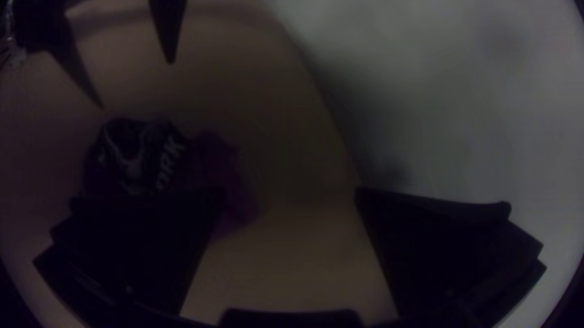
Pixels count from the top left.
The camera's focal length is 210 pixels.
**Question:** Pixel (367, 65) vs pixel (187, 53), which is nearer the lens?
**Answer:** Pixel (187, 53)

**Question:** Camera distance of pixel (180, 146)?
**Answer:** 7.3 inches

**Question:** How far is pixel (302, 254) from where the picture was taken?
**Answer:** 10.6 inches

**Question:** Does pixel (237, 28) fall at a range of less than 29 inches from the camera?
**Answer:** Yes

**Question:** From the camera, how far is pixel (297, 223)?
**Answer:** 11.5 inches

